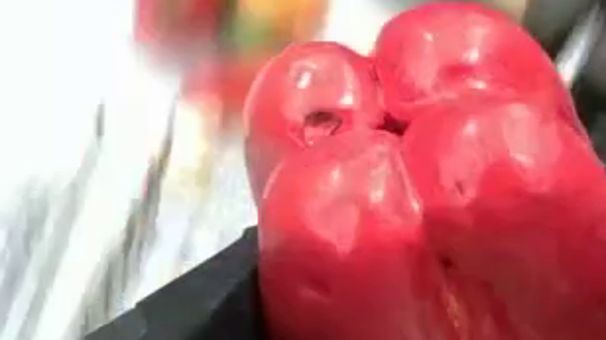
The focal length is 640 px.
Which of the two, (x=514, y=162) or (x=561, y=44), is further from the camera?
(x=561, y=44)

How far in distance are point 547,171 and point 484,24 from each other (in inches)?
1.19

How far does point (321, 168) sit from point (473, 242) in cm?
2.2

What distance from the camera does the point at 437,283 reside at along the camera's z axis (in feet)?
0.26

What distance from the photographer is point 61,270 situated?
0.46 meters

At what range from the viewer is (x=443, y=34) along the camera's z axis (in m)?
0.10

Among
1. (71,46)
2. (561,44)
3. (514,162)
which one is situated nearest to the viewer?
(514,162)

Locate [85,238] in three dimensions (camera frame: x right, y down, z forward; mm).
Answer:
(-147, 47, 471)

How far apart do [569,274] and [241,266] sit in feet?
0.15

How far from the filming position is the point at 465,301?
0.08 m

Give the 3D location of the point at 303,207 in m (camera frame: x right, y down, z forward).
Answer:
(0.000, 0.005, 0.083)

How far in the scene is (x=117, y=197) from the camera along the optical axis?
1.618ft

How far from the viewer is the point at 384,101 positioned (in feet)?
0.31

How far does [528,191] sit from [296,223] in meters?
0.03

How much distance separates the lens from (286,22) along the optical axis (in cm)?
57.6

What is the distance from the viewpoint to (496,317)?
0.08m

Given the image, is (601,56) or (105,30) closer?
(105,30)

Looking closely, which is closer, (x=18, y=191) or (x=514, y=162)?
(x=514, y=162)

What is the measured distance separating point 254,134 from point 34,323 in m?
0.38

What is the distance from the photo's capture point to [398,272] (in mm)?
78

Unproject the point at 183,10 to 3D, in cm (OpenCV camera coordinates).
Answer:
(-10.3, -14.2, 58.4)

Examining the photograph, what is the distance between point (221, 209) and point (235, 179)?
0.095ft

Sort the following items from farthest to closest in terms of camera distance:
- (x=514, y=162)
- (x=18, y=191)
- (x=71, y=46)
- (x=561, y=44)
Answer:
(x=561, y=44), (x=71, y=46), (x=18, y=191), (x=514, y=162)
